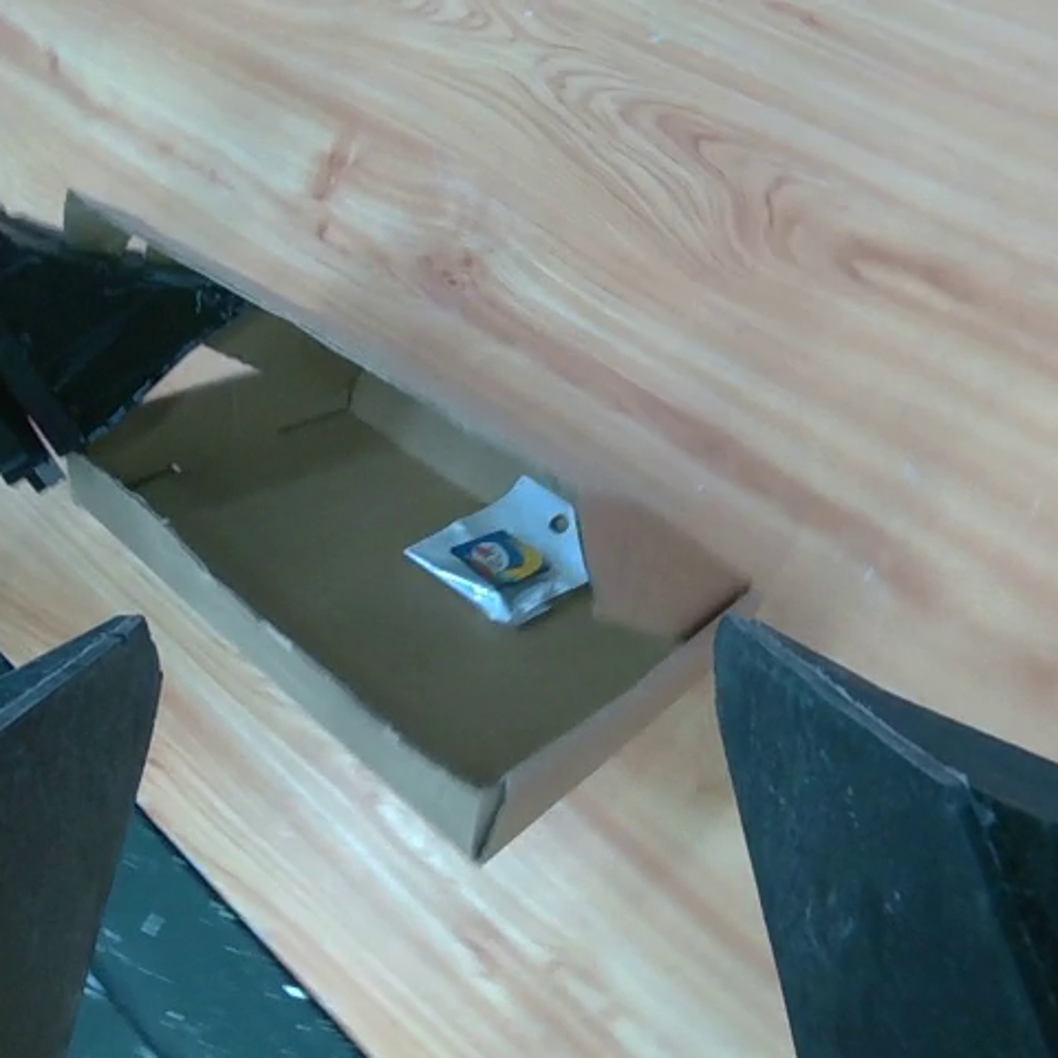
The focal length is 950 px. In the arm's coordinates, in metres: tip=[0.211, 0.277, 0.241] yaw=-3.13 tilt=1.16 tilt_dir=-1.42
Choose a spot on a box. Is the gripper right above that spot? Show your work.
Box: pixel (270, 483)
Where the gripper would land: (556, 702)
Gap right in the picture ≈ -0.111 m
Gap up in the picture ≈ 0.086 m
Picture right, in the arm's axes = (cos(yaw), sin(yaw)) = (cos(-3.13), sin(-3.13)) = (-1.000, -0.012)
Picture up, in the arm's axes = (-sin(yaw), cos(yaw)) = (0.012, -1.000)
Move = gap right · picture right + gap up · picture up = -0.111 · (-1.000, -0.012) + 0.086 · (0.012, -1.000) = (0.112, -0.085) m
New position = tip + move = (0.211, 0.277) + (0.112, -0.085) = (0.323, 0.192) m
Distance to move = √(0.112² + (-0.085)²) = 0.141 m
Lined up (within 0.02 m)? 0.141 ≥ 0.02, so no
